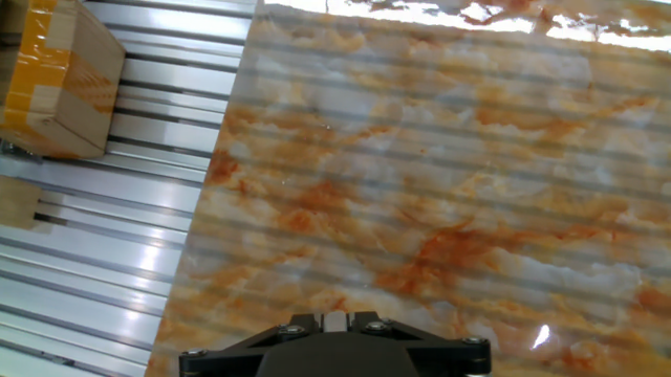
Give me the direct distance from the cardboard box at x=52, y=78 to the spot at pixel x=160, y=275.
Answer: 25.5 cm.
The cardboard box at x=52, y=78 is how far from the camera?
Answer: 52.7 cm.
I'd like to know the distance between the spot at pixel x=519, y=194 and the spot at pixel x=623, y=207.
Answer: 10.9 cm.
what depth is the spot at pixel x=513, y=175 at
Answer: 54.6 cm.
